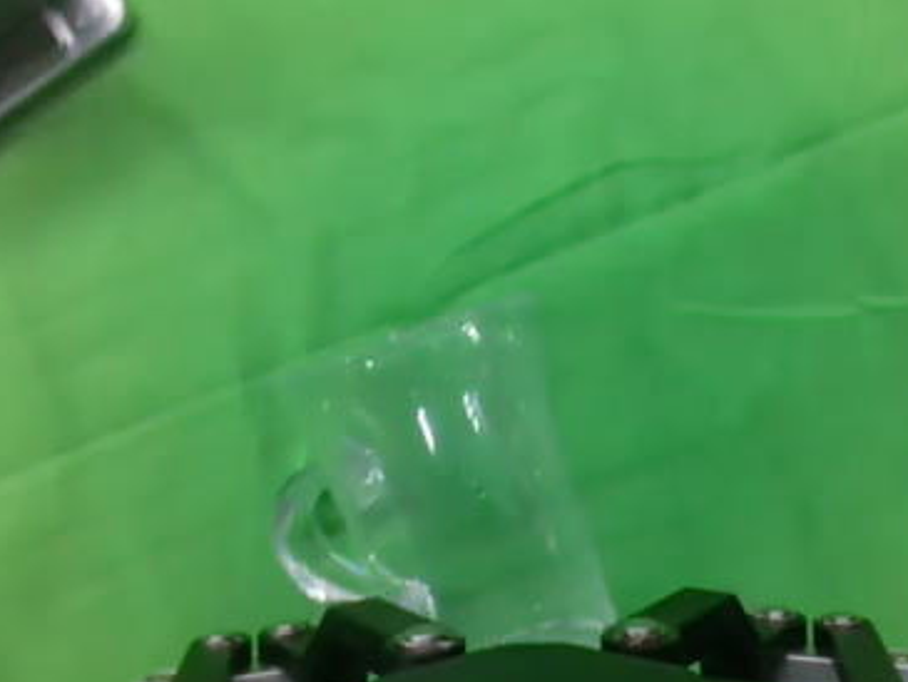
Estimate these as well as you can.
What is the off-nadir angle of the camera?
12 degrees
